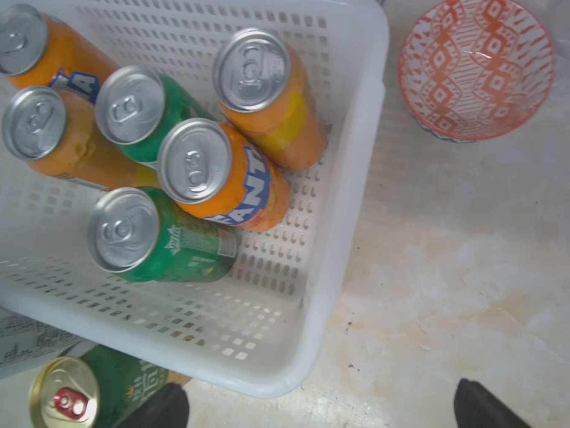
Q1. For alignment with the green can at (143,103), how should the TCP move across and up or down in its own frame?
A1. 12.5 cm to the left / 6.9 cm up

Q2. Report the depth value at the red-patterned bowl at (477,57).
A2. around 25.9 cm

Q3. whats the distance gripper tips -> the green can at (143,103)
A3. around 20.3 cm

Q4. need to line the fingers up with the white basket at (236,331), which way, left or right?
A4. left

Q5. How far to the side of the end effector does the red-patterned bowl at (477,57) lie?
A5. 14.0 cm to the right

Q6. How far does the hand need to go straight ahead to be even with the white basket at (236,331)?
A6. around 9.8 cm

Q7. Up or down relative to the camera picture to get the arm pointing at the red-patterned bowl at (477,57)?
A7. up

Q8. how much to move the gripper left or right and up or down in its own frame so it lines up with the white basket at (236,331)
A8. 6.8 cm to the left / 8.1 cm down

